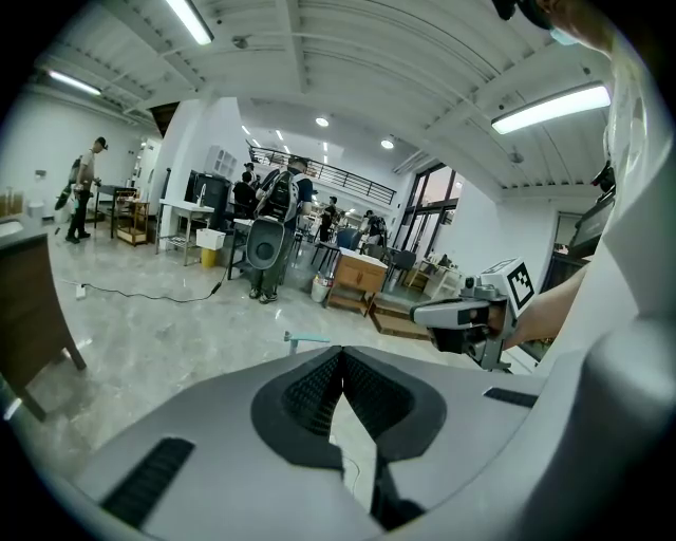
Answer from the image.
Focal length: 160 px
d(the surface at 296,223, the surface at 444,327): 1.54 metres
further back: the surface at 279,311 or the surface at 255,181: The surface at 255,181
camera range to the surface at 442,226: 4.12 metres
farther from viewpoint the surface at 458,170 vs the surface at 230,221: The surface at 230,221
